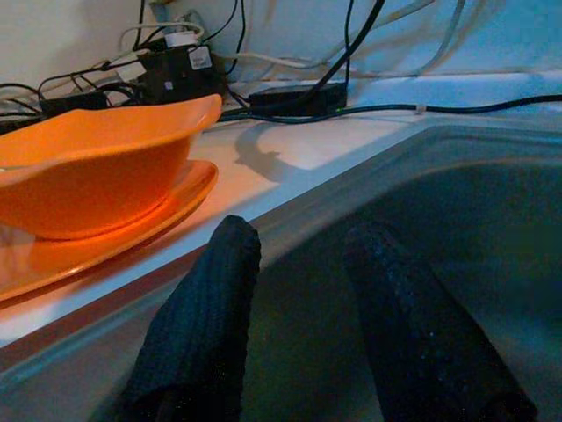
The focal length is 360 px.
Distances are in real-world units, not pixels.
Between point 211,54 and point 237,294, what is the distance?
0.60 meters

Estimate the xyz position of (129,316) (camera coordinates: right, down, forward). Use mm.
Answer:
(-60, 44, 141)

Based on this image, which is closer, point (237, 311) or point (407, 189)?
point (237, 311)

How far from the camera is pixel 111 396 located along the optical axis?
11.4cm

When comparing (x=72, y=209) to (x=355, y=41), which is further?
(x=355, y=41)

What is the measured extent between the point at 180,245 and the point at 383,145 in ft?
0.63

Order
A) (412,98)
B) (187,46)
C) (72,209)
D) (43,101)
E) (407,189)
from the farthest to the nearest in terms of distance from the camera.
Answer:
(187,46) > (43,101) > (412,98) > (407,189) > (72,209)

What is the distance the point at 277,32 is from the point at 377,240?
488 mm

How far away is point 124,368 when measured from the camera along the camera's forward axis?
0.12m

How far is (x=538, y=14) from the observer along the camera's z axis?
0.972 feet

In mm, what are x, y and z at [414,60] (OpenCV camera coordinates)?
(145, -158, 380)

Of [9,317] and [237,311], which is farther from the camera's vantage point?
[9,317]

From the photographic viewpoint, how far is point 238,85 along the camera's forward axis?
1.947ft

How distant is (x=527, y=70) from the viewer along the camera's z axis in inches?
12.48

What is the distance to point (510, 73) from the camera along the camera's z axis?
0.33m

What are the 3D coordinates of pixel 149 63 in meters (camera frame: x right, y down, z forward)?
(-0.211, -0.230, 0.569)

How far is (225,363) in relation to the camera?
0.06 meters

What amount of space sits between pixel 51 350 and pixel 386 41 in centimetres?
40.6

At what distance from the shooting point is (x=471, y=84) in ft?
1.14

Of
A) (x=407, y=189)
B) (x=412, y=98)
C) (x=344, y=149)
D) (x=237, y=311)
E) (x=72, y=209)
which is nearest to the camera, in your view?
(x=237, y=311)

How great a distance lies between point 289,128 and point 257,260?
0.32m

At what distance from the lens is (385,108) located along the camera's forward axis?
0.38 meters

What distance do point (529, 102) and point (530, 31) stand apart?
0.06 metres
